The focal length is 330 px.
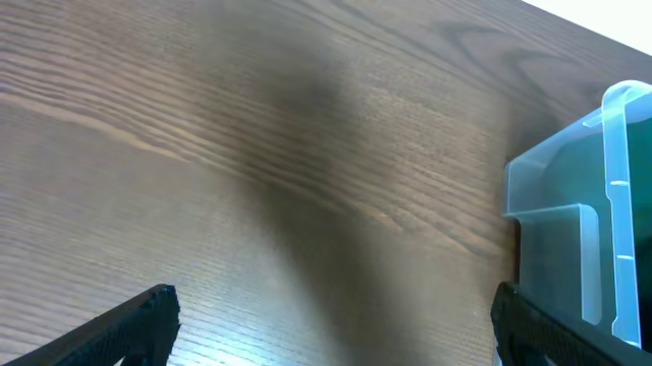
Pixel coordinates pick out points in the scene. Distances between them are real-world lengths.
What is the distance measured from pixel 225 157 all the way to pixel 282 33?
154 millimetres

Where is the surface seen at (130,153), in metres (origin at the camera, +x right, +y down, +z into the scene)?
(-0.177, -0.028, 0.295)

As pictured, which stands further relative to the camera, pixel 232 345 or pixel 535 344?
pixel 232 345

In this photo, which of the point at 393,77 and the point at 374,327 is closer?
the point at 374,327

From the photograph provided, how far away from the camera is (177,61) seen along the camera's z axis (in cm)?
32.5

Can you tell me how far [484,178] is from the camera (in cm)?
36.2

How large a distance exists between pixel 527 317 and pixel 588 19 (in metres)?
0.54

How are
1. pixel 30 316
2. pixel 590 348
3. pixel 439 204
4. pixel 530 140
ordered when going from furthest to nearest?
pixel 530 140 > pixel 439 204 > pixel 30 316 > pixel 590 348

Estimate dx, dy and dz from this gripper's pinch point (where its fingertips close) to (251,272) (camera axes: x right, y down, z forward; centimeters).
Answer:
(-6.7, 4.4, 19.5)

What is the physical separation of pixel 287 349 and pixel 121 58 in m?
0.31

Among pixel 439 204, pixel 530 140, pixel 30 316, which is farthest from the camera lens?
pixel 530 140

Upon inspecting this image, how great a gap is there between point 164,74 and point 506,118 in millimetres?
378

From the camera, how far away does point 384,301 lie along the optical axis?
30.8cm

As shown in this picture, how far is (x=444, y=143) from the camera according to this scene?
36.3 centimetres

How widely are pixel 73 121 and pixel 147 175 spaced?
82 millimetres

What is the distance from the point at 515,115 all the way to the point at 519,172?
0.275ft

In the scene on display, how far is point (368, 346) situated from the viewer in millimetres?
295

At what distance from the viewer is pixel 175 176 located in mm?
298

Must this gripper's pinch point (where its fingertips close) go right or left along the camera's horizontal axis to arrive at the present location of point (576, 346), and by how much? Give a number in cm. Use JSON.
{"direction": "right", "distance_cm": 4.9}

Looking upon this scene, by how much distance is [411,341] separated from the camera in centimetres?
30.4

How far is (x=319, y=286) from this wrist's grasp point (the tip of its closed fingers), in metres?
0.21

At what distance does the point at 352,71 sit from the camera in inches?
14.28

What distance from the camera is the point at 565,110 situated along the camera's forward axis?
0.41 meters

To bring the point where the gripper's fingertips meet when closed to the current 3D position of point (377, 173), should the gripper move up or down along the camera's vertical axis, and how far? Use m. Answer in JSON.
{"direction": "up", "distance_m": 0.045}

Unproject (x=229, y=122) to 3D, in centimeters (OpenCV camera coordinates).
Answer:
(-9.5, -6.0, 32.1)

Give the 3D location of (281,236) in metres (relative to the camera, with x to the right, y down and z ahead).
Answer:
(-0.043, 0.048, 0.303)

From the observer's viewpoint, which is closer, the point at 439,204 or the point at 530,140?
the point at 439,204
